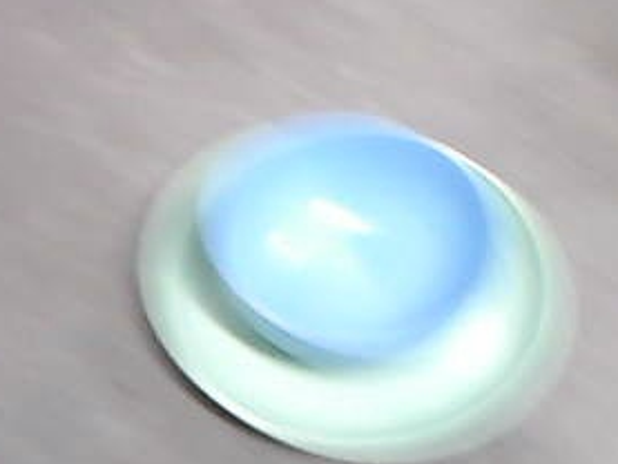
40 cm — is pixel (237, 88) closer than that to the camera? no
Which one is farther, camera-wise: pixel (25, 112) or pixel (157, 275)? pixel (25, 112)
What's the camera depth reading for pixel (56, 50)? 60.2 cm
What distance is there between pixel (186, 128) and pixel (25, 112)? 8.4 cm
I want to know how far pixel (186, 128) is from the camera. 57.6 cm
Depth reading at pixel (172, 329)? 46.8 cm
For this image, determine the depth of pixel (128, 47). 61.0 cm
